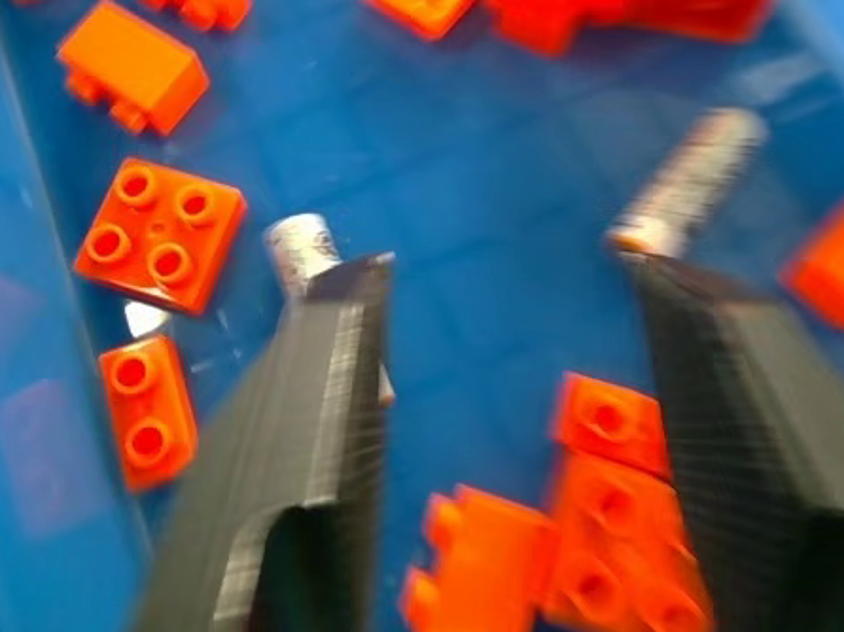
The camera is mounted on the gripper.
width of the battery? 1.5 centimeters
Estimate the camera's range to the battery. 17.1 centimeters
